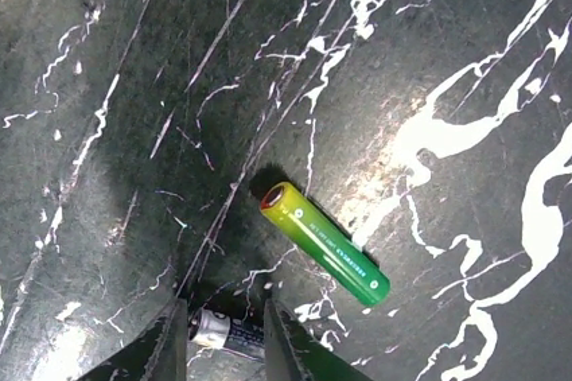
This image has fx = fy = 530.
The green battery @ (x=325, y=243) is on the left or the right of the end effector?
right

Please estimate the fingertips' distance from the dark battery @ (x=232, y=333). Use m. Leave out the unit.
0.009

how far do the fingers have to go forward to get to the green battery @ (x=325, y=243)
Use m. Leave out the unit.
0.006

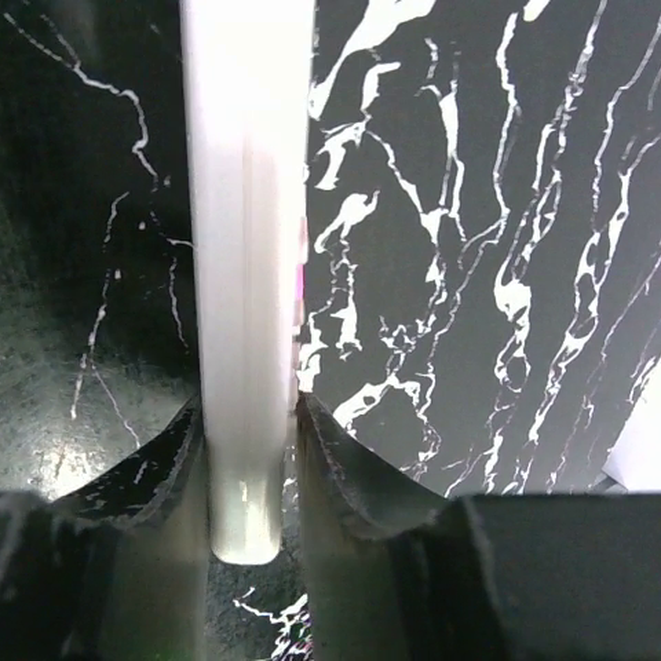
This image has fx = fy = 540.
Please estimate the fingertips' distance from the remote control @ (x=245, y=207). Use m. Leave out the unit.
0.074

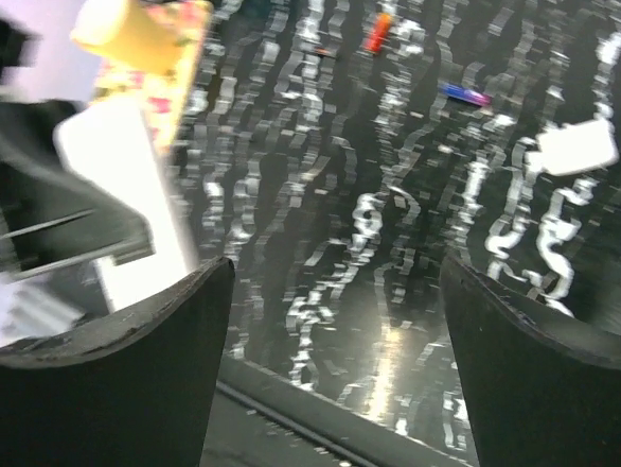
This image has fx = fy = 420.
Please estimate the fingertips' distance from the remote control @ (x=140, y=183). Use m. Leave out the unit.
0.123

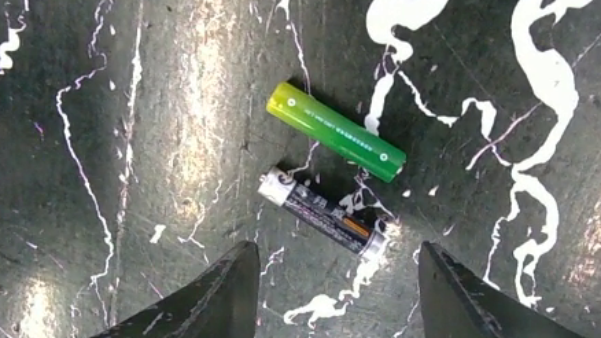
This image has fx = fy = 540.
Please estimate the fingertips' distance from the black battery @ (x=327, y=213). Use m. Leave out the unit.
0.022

